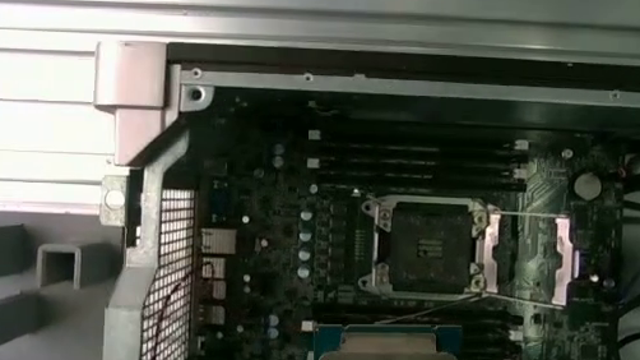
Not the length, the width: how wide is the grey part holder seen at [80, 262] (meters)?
Just about 0.032 metres.
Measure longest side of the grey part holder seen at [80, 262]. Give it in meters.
It's about 0.051 metres long.
